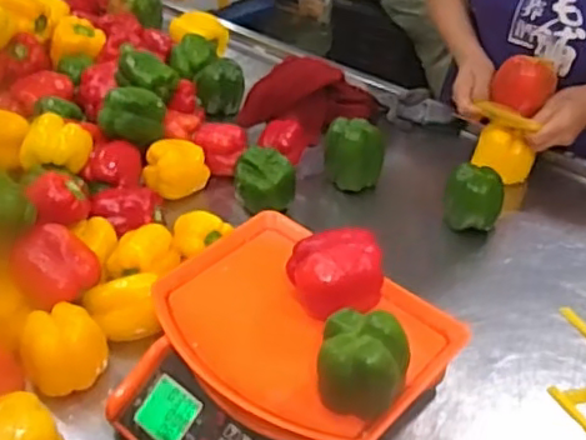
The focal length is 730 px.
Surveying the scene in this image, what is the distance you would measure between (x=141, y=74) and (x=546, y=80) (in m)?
0.61

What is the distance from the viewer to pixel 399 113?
123.3cm

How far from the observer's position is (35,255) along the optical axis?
82.7 cm

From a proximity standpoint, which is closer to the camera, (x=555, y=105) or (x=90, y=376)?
(x=90, y=376)

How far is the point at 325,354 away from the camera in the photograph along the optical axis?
627mm

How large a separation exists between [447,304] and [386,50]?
1664mm

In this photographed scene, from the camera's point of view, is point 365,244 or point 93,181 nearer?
point 365,244

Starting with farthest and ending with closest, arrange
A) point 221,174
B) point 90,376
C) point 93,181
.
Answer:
point 221,174, point 93,181, point 90,376

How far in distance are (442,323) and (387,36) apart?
184.4 cm

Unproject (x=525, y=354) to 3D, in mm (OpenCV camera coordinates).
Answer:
(282, 163, 870)

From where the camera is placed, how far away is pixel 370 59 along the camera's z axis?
8.222 feet

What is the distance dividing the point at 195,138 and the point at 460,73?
0.43 meters

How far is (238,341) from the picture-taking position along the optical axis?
0.73m

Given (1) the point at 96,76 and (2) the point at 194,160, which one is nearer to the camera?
(2) the point at 194,160

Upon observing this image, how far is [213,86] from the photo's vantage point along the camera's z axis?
1248 millimetres

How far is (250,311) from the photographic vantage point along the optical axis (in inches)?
29.97

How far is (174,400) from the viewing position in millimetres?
744

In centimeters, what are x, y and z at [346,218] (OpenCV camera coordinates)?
(8.4, -0.3, 114.0)

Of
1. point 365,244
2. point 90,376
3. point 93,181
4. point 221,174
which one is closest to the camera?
point 365,244

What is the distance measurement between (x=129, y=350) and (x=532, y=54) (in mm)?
721

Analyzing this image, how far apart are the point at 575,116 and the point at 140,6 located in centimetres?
85.8

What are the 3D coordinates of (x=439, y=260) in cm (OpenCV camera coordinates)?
(20.3, 5.6, 100.3)

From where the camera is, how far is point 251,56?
1.45 meters
